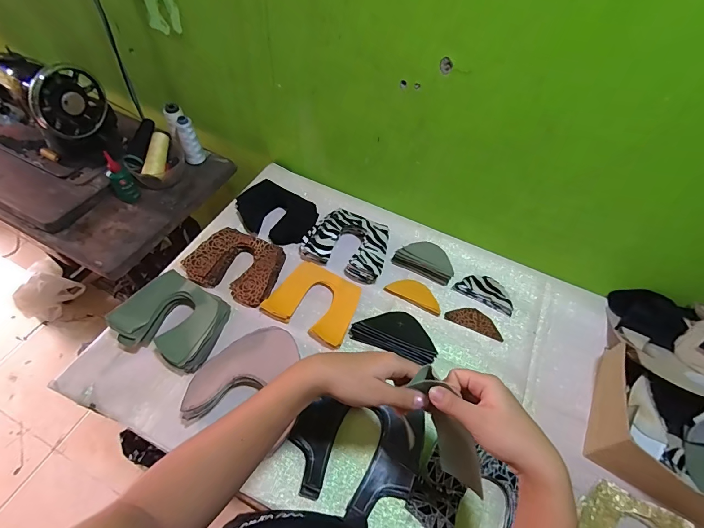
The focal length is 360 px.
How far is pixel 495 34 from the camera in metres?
0.499

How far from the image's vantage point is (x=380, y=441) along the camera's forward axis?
54.1 cm

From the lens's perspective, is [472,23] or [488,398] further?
[472,23]

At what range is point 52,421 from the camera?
3.982 ft

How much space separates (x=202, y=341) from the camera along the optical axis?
0.590m

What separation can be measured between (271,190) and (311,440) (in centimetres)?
51.9

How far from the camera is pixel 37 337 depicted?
54.45 inches

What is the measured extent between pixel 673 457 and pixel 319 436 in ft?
1.780

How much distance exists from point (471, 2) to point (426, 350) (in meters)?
0.512

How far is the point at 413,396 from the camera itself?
352 mm

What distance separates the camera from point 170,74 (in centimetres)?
85.4

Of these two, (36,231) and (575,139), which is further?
(36,231)

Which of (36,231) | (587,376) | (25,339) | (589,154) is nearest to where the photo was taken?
(589,154)

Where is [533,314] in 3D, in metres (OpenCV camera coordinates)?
(0.355, 0.098, 0.702)

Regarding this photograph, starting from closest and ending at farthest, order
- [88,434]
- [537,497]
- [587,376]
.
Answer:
[537,497] < [587,376] < [88,434]

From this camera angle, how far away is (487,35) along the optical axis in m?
0.505

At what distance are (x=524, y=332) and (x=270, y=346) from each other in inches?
18.37

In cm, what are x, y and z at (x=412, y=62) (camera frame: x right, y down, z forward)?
(9.7, -32.2, 57.4)

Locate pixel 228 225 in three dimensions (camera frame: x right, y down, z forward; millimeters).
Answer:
(-262, -82, 764)

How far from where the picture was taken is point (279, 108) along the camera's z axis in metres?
0.777

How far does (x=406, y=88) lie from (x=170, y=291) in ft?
1.749

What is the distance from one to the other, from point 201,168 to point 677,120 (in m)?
0.912

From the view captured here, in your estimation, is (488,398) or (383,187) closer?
(488,398)
